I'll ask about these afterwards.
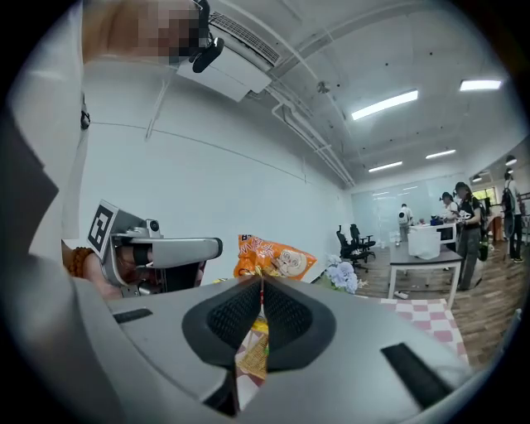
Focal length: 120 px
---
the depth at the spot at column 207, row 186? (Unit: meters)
about 1.13 metres
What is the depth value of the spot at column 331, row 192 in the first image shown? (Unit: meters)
about 3.35 metres
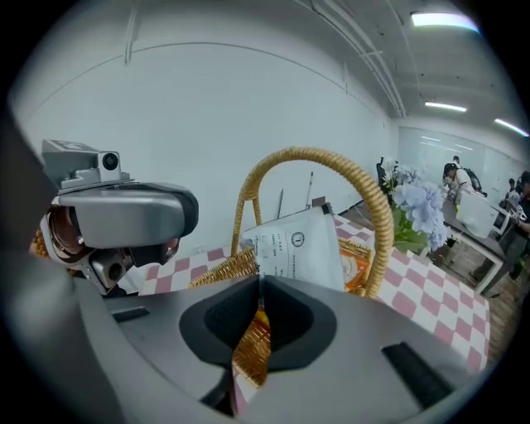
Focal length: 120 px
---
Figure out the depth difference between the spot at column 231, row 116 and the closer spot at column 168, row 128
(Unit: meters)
about 0.17 metres
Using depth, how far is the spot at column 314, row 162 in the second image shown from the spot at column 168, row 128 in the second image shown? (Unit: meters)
about 1.42 metres
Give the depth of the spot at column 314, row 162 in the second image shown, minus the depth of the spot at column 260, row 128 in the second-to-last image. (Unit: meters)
-0.40 metres
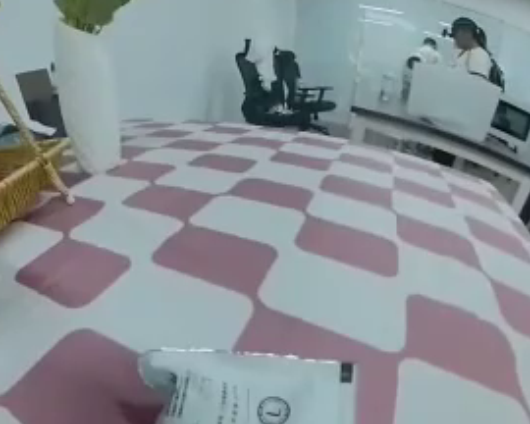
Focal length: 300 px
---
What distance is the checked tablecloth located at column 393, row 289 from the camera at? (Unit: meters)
about 0.21 metres
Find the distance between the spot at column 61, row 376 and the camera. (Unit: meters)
about 0.10 metres
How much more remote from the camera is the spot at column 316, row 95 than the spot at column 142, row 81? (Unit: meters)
about 2.33 metres
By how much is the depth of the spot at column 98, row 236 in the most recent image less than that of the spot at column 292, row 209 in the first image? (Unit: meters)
1.74 metres
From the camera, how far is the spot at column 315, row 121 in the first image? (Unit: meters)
about 2.06 metres
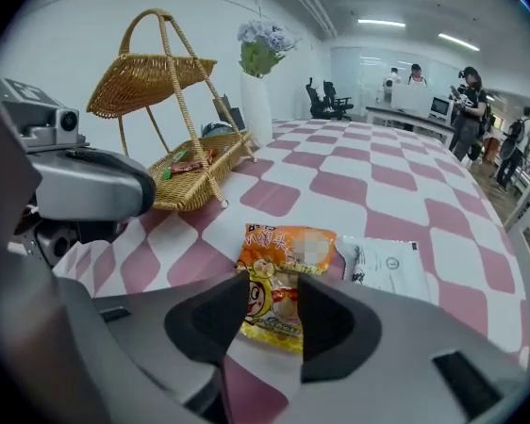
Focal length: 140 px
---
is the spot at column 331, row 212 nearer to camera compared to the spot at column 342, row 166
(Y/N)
Y
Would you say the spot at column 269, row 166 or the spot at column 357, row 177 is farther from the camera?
the spot at column 269, row 166
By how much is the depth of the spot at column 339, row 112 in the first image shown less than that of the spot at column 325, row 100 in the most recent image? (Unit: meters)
0.58 metres
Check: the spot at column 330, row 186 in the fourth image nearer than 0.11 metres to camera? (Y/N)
N
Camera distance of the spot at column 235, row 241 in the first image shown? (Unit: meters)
about 1.25 metres
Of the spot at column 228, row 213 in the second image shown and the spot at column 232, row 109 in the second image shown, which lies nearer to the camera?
the spot at column 232, row 109 in the second image shown
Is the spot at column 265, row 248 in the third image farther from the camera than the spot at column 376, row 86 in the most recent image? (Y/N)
N
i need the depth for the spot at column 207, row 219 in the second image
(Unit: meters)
about 1.00 metres
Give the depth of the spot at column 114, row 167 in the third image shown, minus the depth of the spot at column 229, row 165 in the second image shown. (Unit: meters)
-0.55 metres
